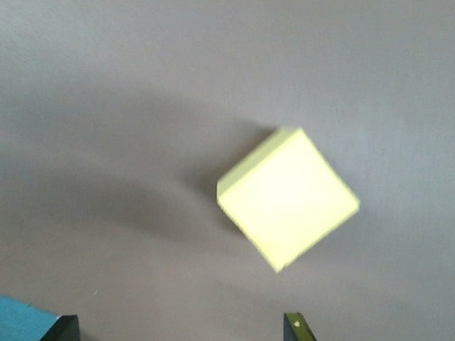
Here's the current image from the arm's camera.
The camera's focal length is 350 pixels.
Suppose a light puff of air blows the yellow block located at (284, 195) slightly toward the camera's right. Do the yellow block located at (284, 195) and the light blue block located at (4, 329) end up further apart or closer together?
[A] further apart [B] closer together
[A] further apart
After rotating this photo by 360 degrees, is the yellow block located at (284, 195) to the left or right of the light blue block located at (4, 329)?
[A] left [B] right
[B] right
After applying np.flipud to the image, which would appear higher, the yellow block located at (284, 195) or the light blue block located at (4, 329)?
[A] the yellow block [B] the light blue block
[B] the light blue block
